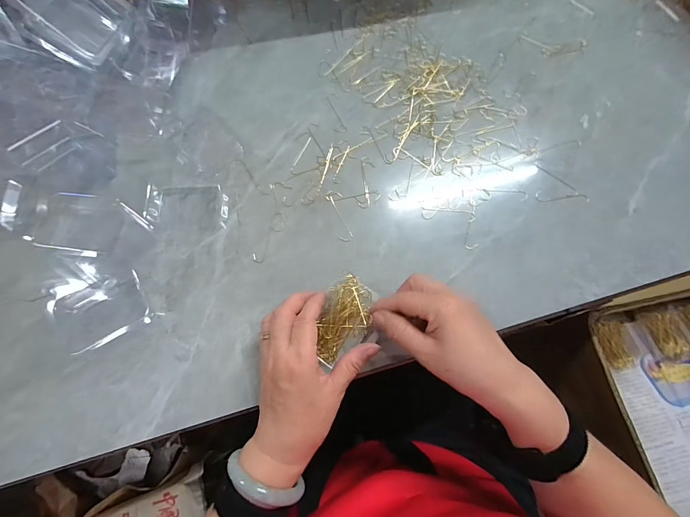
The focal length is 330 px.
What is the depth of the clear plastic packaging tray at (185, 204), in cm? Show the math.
Endpoints: (144, 208), (228, 209)
True size ≈ 9.6 cm
Size in pixels = √((228 − 144)² + (209 − 208)²) = 84 px
Distance from the camera = focal length × true size / size in pixels = 330 × 9.6 / 84 = 37.7 cm
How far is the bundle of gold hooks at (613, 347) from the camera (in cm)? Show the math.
Endpoints: (605, 317), (623, 369)
True size ≈ 8.8 cm
Size in pixels = √((623 − 605)² + (369 − 317)²) = 55 px
Distance from the camera = focal length × true size / size in pixels = 330 × 8.8 / 55 = 52.8 cm
